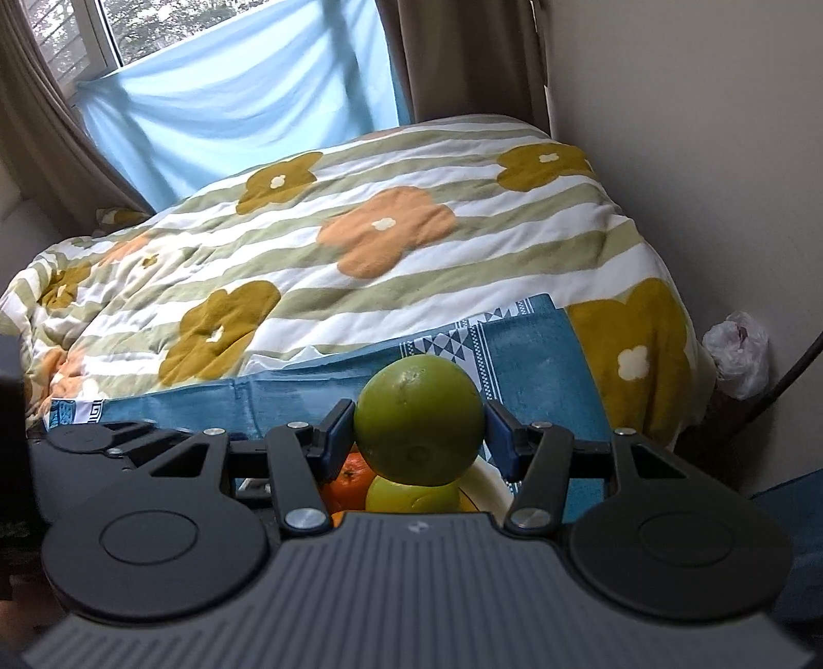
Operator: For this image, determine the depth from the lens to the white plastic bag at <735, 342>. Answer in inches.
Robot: Around 20.4 in
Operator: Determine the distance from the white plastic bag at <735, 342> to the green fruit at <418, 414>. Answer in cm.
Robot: Around 70.6 cm
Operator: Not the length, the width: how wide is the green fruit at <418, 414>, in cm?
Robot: Around 4.5 cm
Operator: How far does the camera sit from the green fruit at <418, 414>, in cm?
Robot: Around 11.9 cm
